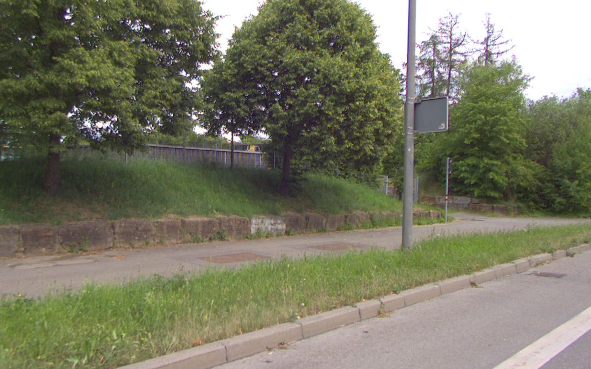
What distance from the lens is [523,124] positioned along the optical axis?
30451 mm

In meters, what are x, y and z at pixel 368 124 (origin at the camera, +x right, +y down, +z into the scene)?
(2.25, -1.82, 16.00)

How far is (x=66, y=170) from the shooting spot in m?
13.8

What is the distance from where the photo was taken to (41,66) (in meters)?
9.77

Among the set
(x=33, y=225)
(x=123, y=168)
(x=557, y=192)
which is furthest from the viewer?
(x=557, y=192)

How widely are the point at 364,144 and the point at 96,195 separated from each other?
8655mm

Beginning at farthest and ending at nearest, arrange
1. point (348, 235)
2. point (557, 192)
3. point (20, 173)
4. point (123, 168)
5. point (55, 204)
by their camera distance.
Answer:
1. point (557, 192)
2. point (348, 235)
3. point (123, 168)
4. point (20, 173)
5. point (55, 204)

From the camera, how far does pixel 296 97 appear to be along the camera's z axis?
52.4 feet

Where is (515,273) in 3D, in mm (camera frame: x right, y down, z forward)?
(3691, 1450, 8972)

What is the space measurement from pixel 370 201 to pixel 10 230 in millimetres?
14940

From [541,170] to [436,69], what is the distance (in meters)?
16.8

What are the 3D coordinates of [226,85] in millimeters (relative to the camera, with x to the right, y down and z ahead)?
(-2443, -3346, 16830)

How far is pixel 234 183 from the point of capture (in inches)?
697

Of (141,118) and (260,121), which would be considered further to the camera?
(260,121)

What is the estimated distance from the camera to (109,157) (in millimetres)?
16072

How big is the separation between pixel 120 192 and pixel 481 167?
22658 millimetres

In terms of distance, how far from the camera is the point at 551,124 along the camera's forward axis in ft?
104

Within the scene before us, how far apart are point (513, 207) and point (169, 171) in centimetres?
2117

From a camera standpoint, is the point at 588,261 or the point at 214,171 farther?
the point at 214,171

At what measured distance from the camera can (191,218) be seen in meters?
13.9

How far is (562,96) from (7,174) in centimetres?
3234

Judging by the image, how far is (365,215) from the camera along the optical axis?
19848 mm

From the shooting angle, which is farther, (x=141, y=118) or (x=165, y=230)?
(x=165, y=230)
